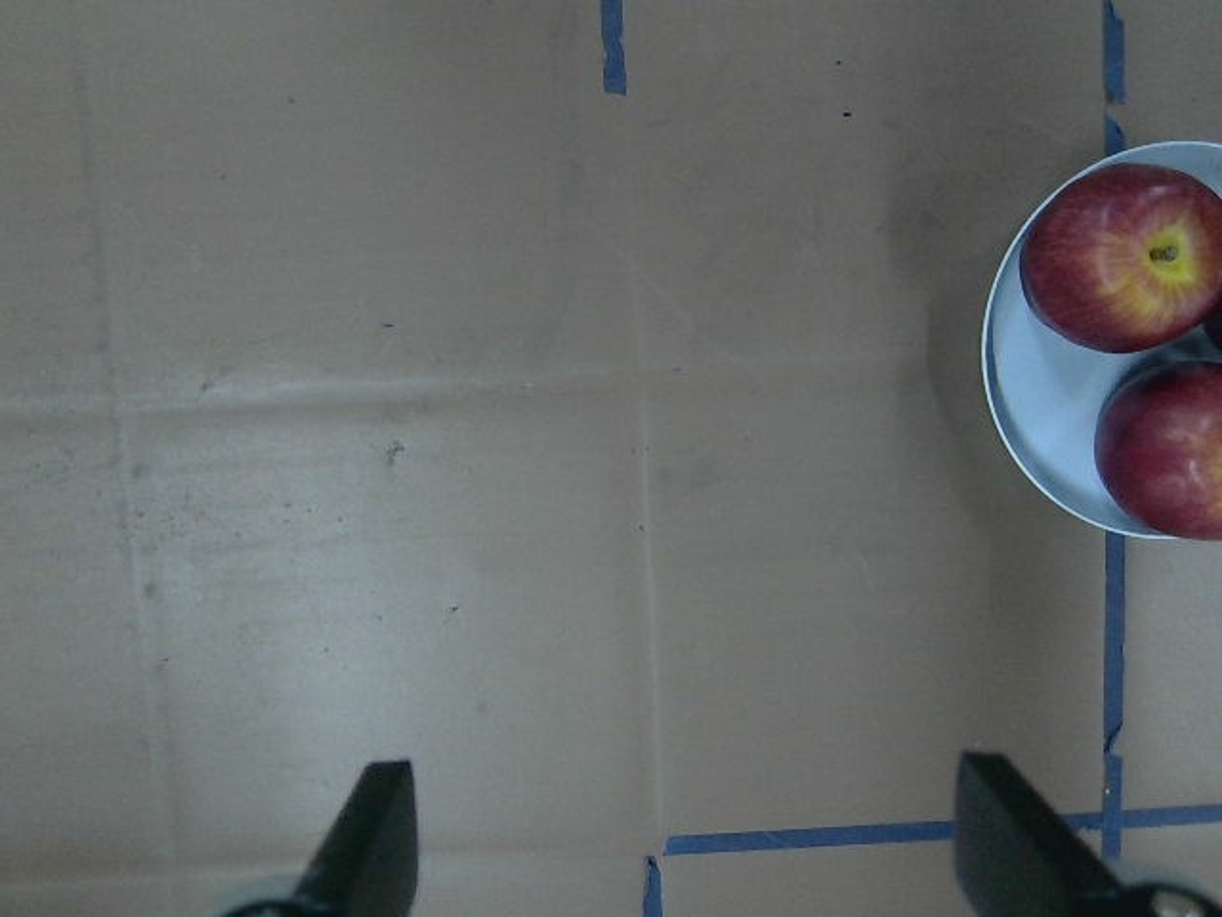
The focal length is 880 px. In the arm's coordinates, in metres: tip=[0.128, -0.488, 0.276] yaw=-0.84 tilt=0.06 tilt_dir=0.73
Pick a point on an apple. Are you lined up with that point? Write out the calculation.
Apple: pixel (1121, 253)
Going straight down, the gripper lands at: (642, 558)
Gap right in the image ≈ 0.192 m
Gap up in the image ≈ 0.130 m
Image right, in the arm's axes = (cos(yaw), sin(yaw)) = (cos(-0.84), sin(-0.84)) = (0.667, -0.745)
Image up, in the arm's axes = (-sin(yaw), cos(yaw)) = (0.745, 0.667)
Move = gap right × image right + gap up × image up = 0.192 × (0.667, -0.745) + 0.130 × (0.745, 0.667) = (0.225, -0.056) m
New position = tip + move = (0.128, -0.488) + (0.225, -0.056) = (0.353, -0.544) m
Length of the move = √(0.225² + (-0.056)²) = 0.232 m
Lined up (within 0.02 m)? 0.232 ≥ 0.02, so no
